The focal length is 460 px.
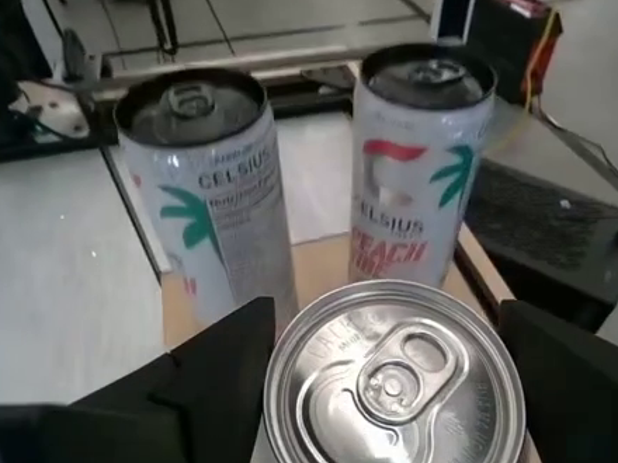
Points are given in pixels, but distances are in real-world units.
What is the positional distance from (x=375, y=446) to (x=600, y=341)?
0.045 m

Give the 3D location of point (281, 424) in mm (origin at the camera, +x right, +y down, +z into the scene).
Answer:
(-5, 36, 86)

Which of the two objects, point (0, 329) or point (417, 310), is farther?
point (0, 329)

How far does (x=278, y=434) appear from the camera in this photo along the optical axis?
0.278 ft

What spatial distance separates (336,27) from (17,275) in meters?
2.415

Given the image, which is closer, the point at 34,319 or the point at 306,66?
the point at 34,319

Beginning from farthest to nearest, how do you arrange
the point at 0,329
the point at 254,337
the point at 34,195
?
the point at 34,195, the point at 0,329, the point at 254,337

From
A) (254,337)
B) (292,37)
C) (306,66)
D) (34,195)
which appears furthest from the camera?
(292,37)

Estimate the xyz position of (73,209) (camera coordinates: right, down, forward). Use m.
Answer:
(-0.217, -0.020, 0.443)

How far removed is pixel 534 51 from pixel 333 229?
181.1 centimetres

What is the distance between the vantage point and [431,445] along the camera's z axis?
3.08 inches

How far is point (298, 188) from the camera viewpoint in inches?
17.51

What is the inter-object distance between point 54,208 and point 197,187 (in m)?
0.347

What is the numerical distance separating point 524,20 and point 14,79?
1870mm

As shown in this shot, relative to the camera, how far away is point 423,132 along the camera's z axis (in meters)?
0.167

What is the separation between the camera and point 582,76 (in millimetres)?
2148

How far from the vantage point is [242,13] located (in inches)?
104.59

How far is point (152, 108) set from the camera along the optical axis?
0.554 feet

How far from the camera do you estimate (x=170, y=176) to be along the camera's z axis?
0.520 feet

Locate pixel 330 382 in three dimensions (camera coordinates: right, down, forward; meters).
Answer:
(0.004, 0.030, 0.089)

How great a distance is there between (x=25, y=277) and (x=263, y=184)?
0.306 metres

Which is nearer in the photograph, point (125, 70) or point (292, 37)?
point (125, 70)

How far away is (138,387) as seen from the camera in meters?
0.065
